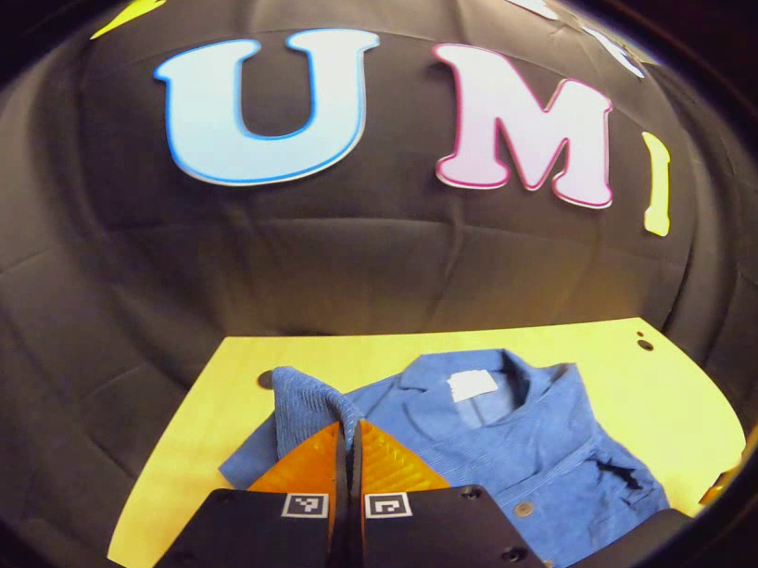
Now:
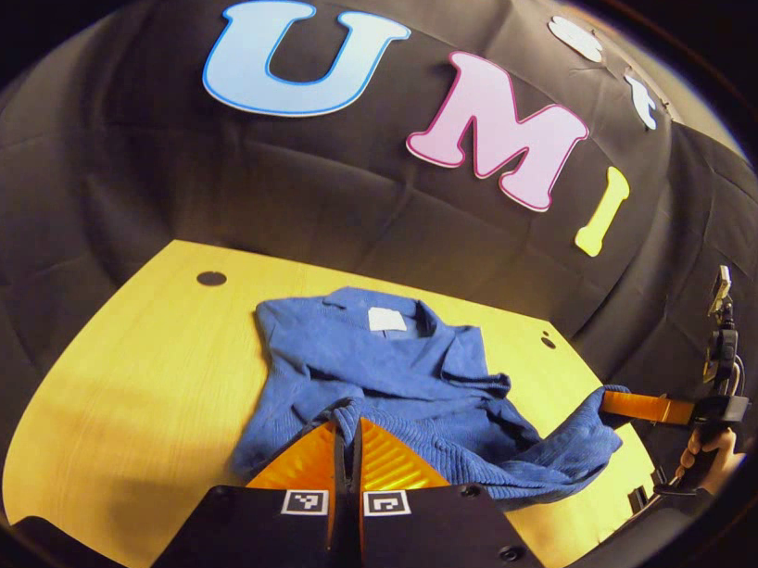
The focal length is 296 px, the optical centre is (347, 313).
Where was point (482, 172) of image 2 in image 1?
[532, 183]
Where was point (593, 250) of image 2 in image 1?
[663, 229]
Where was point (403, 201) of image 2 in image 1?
[458, 242]
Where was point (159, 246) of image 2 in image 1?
[213, 346]
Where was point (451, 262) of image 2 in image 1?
[529, 293]
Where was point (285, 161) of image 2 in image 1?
[310, 232]
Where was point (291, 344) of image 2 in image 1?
hidden
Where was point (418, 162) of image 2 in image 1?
[459, 193]
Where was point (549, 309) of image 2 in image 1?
[637, 305]
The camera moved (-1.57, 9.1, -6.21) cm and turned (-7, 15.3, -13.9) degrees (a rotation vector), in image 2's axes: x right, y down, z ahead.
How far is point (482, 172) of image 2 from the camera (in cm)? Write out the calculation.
Match in image 1: (532, 183)
Lens distortion: too large to triangulate
Estimated depth ~ 46.4 cm
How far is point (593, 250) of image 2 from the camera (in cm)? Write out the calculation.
Match in image 1: (663, 229)
Lens distortion: too large to triangulate
Estimated depth ~ 56.0 cm
